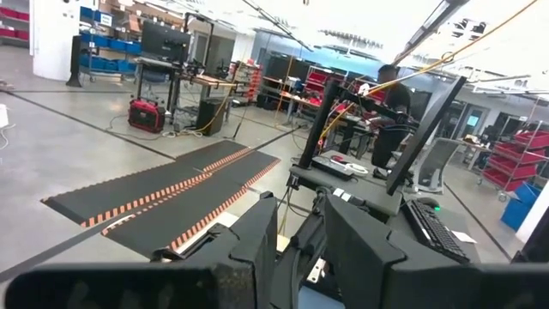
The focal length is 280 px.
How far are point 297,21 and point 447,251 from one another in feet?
18.035

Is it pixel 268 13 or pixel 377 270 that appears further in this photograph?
pixel 268 13

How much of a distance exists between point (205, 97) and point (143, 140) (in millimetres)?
1381

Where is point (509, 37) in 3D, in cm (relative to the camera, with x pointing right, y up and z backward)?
(366.5, 188.4, -432.4)

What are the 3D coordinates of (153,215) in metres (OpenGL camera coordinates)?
(-0.989, -0.469, -2.211)

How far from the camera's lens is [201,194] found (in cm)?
270.9

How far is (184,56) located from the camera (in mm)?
4240

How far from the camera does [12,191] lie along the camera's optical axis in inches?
81.68

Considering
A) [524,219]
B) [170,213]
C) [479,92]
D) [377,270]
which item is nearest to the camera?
[377,270]

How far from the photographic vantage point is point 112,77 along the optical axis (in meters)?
6.096

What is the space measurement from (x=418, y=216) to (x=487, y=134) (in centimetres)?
520.5

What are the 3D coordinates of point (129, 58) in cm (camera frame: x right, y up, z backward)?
(-302.8, 201.4, -564.7)

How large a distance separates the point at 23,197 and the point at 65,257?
31.41 inches

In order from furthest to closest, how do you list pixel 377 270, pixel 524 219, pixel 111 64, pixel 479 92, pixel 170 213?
pixel 111 64 → pixel 479 92 → pixel 524 219 → pixel 170 213 → pixel 377 270

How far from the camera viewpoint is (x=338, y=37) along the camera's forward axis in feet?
18.100

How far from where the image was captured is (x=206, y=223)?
2.296 m

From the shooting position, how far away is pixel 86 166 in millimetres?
2681

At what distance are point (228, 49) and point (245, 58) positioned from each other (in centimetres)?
44.5

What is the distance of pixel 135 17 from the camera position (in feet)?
17.364

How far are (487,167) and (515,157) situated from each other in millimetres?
548

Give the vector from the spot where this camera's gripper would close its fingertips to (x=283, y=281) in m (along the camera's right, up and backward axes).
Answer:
(-0.002, -0.136, -0.234)

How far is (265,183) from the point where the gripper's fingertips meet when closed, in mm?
3199

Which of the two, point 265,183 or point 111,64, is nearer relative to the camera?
point 265,183

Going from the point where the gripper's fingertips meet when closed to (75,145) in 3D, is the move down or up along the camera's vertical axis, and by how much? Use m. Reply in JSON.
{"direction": "up", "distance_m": 0.147}

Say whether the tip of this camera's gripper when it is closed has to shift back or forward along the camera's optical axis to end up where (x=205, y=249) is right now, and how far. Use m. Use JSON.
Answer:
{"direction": "back", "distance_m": 0.045}

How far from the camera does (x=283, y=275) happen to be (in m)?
0.350
